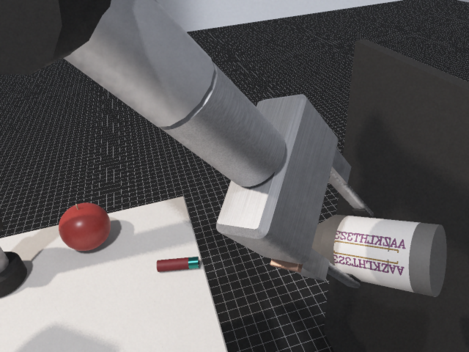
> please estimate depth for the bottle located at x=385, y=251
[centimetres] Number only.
30.3
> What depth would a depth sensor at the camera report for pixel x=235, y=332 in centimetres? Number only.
121.3
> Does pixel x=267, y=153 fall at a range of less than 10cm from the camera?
no
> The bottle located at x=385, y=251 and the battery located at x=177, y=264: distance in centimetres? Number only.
34.6
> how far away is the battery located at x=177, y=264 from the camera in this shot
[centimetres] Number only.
56.5
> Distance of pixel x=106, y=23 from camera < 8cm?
no
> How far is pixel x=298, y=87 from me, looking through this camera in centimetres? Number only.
289.6
